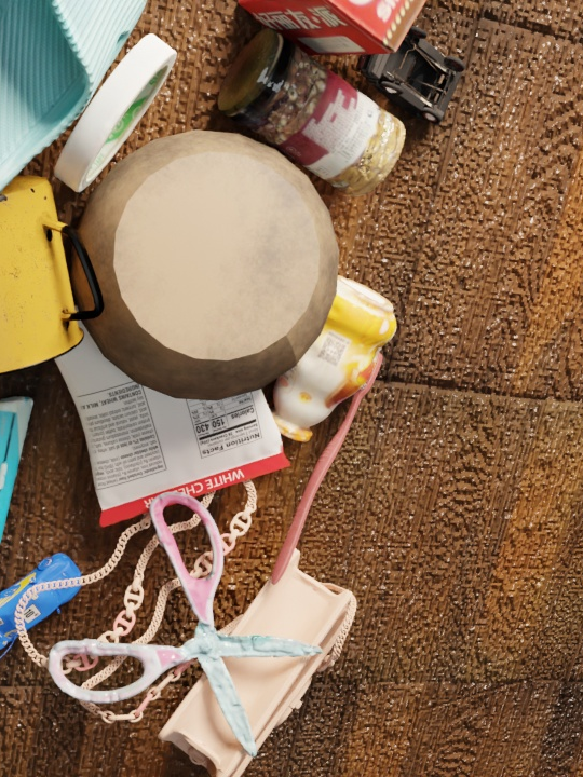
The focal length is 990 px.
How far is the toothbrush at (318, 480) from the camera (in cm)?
66.0
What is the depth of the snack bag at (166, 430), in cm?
63.6
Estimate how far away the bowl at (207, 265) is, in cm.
57.9
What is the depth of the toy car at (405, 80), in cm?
61.7
